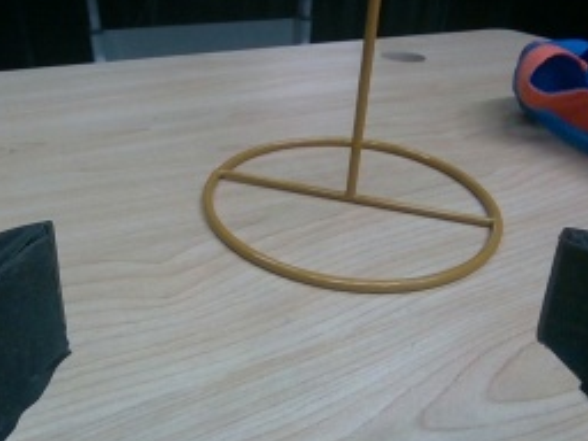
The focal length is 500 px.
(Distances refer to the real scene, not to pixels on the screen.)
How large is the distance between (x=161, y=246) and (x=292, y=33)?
5.886ft

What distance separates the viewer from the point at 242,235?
247mm

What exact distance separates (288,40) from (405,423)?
1.88 m

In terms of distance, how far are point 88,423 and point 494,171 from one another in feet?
0.92

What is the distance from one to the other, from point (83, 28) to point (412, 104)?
147.2cm

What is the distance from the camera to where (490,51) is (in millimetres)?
618

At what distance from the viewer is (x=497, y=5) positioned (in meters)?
1.48

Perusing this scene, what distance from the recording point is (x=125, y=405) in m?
0.16

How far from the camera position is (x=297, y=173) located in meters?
0.31

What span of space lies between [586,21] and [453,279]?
1.35m

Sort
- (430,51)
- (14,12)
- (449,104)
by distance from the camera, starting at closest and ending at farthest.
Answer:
(449,104) → (430,51) → (14,12)

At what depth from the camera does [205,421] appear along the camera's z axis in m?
0.16

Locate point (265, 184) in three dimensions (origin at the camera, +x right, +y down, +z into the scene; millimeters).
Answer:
(-17, -21, 292)

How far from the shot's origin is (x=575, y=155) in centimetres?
36.1

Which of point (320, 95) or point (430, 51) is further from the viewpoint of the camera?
point (430, 51)

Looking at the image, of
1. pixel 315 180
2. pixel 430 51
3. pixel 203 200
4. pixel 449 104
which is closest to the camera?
pixel 203 200

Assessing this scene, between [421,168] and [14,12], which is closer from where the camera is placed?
[421,168]

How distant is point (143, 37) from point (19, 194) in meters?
1.55

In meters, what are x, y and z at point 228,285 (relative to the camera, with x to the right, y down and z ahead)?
(-0.029, 0.028, 0.213)

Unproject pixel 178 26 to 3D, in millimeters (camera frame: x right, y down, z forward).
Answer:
(-404, -672, 1708)

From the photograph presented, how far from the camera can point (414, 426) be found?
0.529ft

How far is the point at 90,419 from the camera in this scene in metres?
0.15
